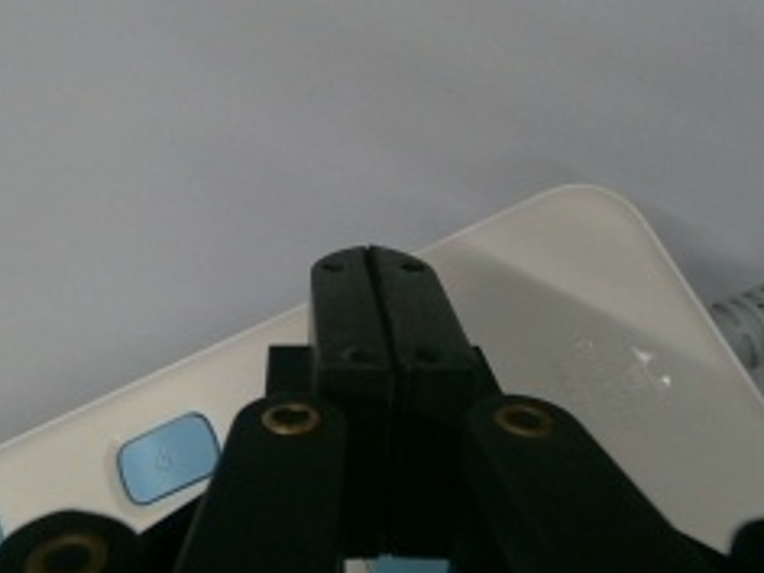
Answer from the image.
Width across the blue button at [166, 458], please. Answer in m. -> 0.011 m
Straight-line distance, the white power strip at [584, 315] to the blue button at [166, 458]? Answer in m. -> 0.076 m
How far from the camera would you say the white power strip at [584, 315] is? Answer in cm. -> 11.8 cm
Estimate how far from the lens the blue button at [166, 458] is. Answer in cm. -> 12.3 cm
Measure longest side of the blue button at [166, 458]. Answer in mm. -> 17 mm
